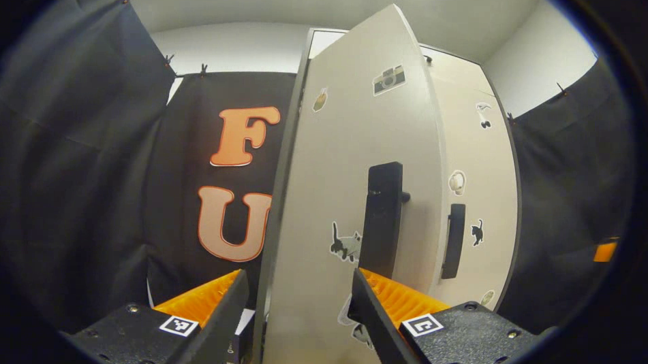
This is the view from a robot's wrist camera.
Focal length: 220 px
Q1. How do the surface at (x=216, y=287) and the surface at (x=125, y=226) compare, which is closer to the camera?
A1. The surface at (x=216, y=287).

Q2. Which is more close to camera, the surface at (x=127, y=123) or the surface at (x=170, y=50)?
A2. The surface at (x=127, y=123).

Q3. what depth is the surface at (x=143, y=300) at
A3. 50.8 centimeters.

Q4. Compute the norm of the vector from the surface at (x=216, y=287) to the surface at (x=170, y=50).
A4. 185.9 centimeters.

